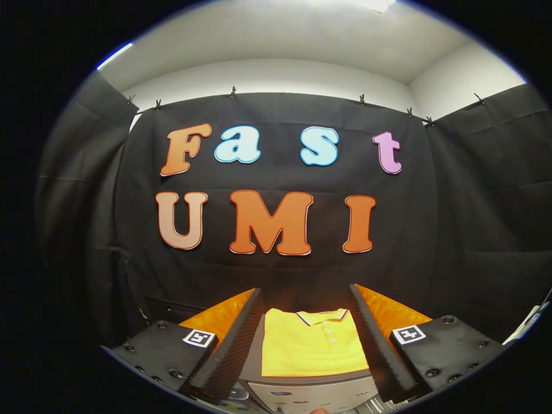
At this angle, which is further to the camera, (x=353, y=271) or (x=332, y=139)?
(x=332, y=139)

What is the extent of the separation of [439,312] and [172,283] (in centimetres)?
167.4

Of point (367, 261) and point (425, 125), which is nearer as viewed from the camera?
point (367, 261)

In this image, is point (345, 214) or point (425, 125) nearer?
point (345, 214)

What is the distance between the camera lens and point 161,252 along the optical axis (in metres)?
0.90

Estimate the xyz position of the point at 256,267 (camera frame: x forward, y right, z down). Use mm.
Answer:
(857, -100, 329)

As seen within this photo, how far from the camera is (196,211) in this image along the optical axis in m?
0.89

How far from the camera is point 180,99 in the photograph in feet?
3.62

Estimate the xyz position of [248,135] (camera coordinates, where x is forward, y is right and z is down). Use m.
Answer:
(0.955, -0.163, -0.440)

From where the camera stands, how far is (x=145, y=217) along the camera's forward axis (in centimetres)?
91.7

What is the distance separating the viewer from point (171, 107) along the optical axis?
3.389 feet

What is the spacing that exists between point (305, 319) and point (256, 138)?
3.137ft

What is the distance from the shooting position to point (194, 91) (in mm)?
1111

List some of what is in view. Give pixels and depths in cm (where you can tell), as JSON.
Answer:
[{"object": "square black-and-white marker tag", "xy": [200, 338]}, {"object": "folded yellow polo shirt", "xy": [309, 345], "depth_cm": 32.3}]

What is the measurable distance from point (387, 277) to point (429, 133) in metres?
1.24

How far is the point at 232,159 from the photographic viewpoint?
92.7cm

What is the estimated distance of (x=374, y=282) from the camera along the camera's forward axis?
0.83m

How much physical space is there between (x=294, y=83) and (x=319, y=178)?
916mm
